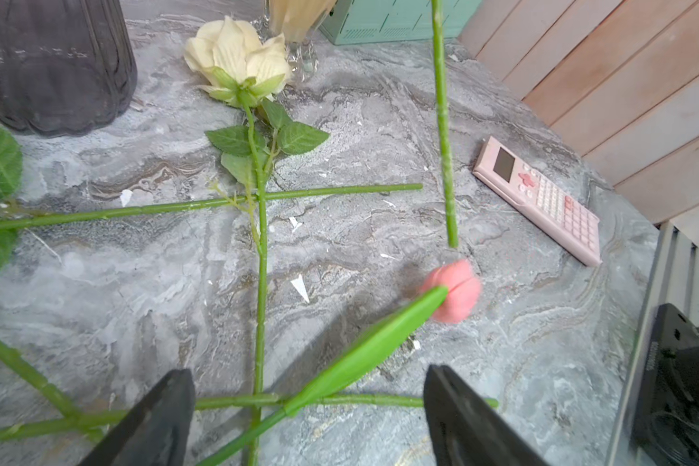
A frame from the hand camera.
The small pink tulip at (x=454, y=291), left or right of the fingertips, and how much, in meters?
0.100 m right

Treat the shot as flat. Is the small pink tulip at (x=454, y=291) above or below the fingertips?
above

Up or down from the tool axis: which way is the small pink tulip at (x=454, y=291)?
down

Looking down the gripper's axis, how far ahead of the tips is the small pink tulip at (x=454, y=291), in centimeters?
10.6 cm

